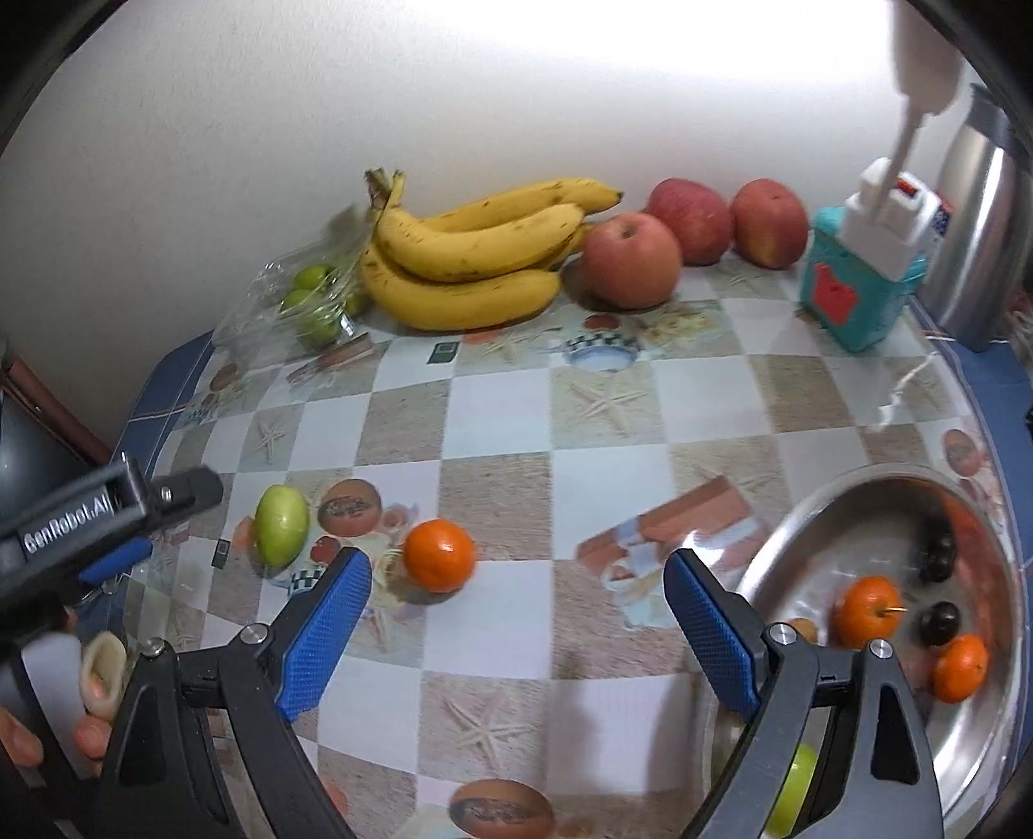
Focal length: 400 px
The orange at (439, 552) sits 17.7 cm from the camera.
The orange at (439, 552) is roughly 3.6 cm across.
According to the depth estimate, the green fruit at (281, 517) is 21.2 cm from the camera.
